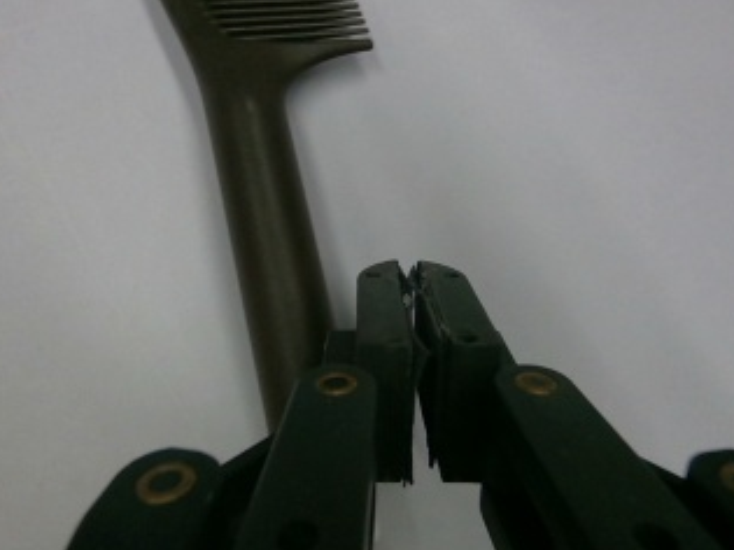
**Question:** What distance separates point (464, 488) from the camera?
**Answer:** 120 mm

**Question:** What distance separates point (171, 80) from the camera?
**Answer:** 128 mm

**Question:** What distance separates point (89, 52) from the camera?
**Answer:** 127 mm

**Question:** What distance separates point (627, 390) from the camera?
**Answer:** 130 mm

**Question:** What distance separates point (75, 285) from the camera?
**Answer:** 116 mm

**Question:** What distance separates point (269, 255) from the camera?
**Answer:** 102 mm

